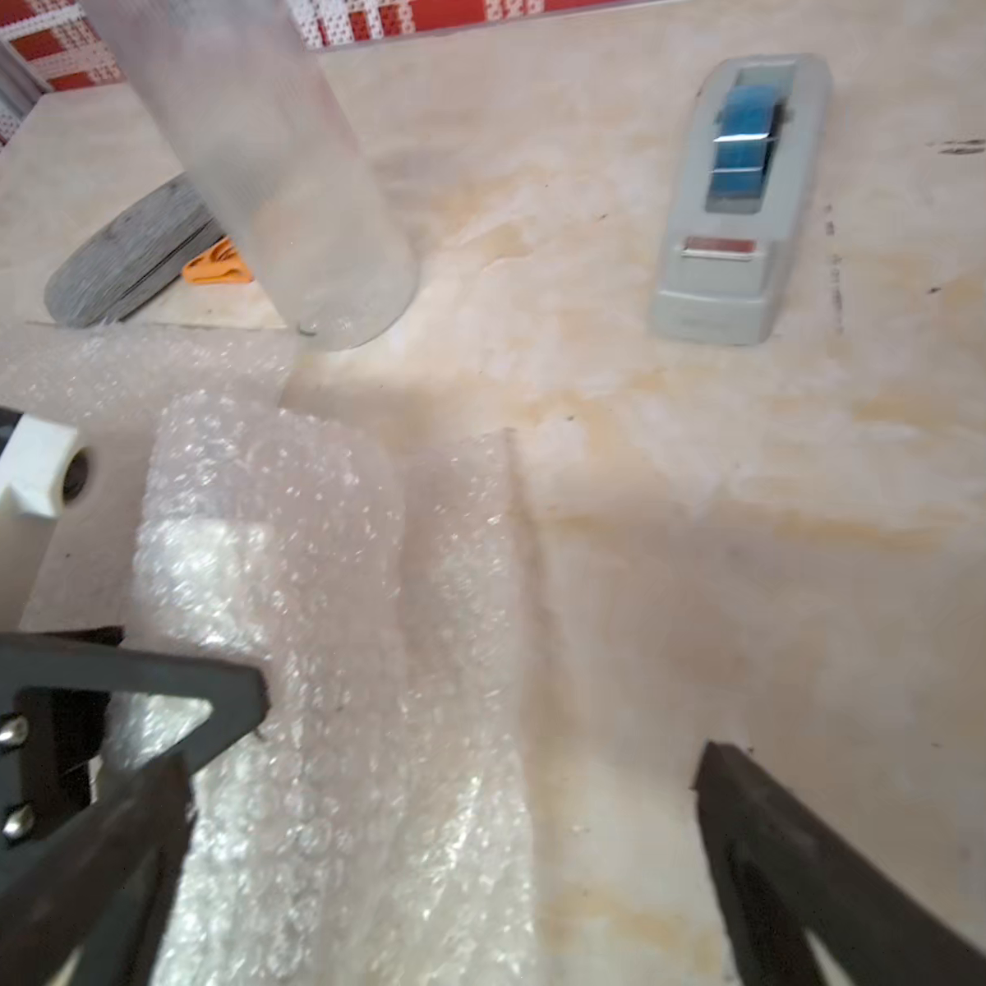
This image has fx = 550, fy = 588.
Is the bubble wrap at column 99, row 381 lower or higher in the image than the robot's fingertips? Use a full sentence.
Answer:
In the image, the bubble wrap at column 99, row 381 appears higher than the robot's fingertips.
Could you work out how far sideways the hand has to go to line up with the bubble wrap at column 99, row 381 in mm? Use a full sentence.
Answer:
The arm's lateral step to align the jaws with the bubble wrap at column 99, row 381 is 238 mm to the left.
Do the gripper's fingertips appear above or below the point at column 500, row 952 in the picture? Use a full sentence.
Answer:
In the picture, the gripper's fingertips are above the point at column 500, row 952.
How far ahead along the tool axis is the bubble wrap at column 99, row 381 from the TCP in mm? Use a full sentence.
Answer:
Along the tool axis, the bubble wrap at column 99, row 381 sits beyond the tool tip by 314 mm.
